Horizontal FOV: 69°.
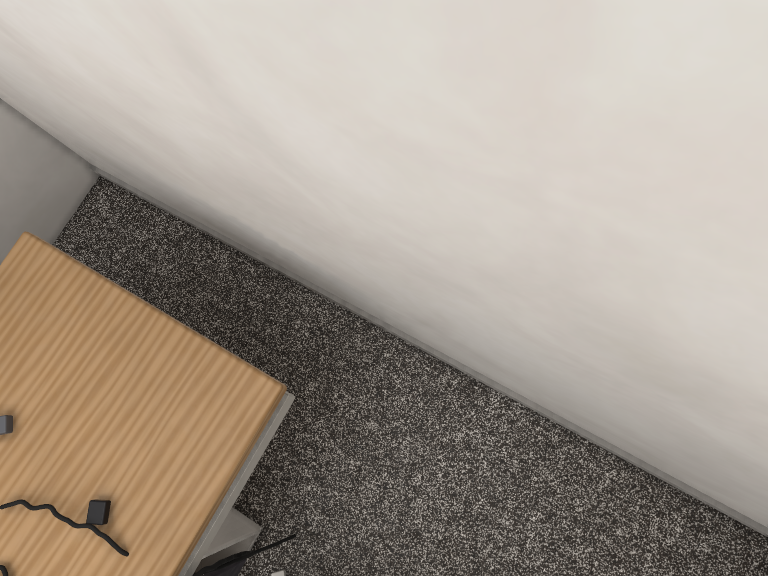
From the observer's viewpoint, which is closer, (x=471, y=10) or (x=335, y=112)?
(x=471, y=10)

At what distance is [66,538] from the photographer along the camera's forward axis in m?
1.492

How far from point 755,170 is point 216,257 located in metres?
2.304

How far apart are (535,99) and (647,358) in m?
0.554

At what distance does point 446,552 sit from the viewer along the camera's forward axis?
79.19 inches

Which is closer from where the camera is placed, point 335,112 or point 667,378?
point 335,112

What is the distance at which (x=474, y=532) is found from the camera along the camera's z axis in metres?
2.015

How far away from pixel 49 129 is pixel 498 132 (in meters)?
2.242

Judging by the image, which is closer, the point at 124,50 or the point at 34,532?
the point at 124,50

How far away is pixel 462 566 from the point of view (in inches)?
78.45

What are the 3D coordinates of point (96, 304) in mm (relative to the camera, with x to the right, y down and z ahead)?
(-849, 49, 1655)

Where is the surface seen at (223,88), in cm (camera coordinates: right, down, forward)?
(-20.1, -25.0, 70.4)

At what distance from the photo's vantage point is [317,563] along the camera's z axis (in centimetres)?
206.4

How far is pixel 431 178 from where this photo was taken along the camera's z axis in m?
0.618

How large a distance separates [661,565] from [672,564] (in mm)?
36

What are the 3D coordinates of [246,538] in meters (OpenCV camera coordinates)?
(-0.513, 0.935, 2.095)

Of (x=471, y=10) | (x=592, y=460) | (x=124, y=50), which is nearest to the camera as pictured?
(x=471, y=10)

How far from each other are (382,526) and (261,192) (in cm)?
142.5

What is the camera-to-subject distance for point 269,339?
230.9 cm

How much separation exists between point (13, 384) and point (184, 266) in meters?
0.925

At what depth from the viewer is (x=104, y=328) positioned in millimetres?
1632

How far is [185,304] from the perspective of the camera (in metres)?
2.402

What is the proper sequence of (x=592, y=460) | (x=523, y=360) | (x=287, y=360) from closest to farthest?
(x=523, y=360), (x=592, y=460), (x=287, y=360)
